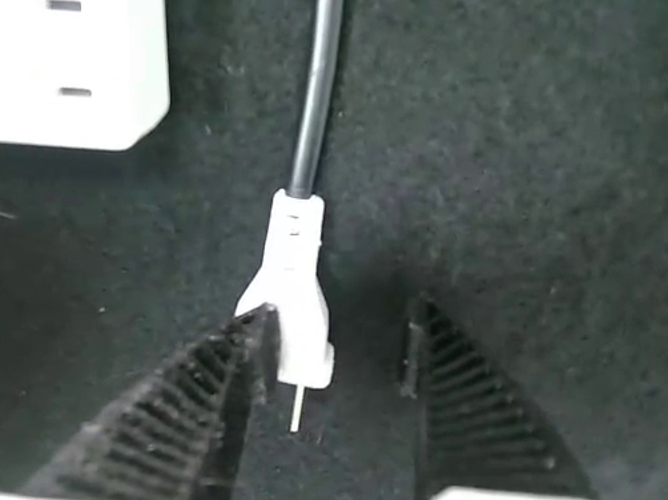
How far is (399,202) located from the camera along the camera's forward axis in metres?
0.114

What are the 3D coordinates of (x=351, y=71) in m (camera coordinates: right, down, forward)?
(0.003, -0.030, 0.103)

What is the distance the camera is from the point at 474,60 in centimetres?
10.2

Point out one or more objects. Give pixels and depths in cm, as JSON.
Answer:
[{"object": "small white two-prong plug", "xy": [300, 298], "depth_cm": 11.6}, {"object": "white outlet block", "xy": [24, 40], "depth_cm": 8.2}]

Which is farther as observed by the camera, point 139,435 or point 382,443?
point 382,443

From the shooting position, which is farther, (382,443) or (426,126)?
(382,443)

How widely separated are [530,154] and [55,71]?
7.9 centimetres

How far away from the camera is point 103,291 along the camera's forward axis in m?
0.124

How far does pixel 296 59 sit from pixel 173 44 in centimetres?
2.1

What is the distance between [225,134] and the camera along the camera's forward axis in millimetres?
108

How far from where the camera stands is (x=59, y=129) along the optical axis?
0.088 meters

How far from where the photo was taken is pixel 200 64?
0.102 meters

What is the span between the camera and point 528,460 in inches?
3.42

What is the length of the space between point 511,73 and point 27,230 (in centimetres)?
9.5

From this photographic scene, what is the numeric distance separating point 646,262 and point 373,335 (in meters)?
0.055

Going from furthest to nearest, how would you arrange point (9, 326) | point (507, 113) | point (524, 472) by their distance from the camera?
1. point (9, 326)
2. point (507, 113)
3. point (524, 472)

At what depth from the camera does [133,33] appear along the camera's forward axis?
0.085 metres

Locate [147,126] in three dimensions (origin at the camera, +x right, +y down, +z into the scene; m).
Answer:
(-0.030, -0.020, 0.095)
